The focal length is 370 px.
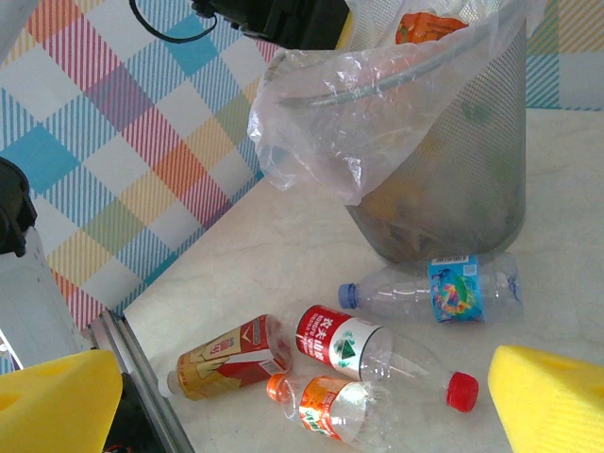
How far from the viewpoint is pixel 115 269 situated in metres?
0.758

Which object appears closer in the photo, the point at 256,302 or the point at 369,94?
the point at 369,94

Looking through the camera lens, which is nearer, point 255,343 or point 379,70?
point 379,70

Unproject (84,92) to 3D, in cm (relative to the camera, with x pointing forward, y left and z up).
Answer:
(63.8, 37.0, 23.6)

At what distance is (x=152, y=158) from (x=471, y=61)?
0.631 meters

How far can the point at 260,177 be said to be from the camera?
91.0 cm

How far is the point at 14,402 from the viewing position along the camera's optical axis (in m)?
0.067

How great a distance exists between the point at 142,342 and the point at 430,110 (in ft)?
1.940

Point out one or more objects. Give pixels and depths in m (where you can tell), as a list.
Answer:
- brown bottle (226, 357): 0.448 m
- red-cap bottle (368, 349): 0.375 m
- crinkly clear bag (321, 123)
- orange-cap bottle (330, 411): 0.352 m
- blue-label bottle (444, 289): 0.377 m

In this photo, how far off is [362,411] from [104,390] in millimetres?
337

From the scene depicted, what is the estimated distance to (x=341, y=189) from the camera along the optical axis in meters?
0.335

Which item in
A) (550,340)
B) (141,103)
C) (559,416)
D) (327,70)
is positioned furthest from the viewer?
(141,103)

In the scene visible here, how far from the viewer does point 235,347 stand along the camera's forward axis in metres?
0.449

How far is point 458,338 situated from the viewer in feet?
1.313

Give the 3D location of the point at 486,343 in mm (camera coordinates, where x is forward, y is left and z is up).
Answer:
(383, -197, -120)

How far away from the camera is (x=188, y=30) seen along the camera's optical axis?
0.714m

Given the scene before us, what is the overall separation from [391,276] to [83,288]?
0.613 meters

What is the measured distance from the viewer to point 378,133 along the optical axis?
0.967 ft
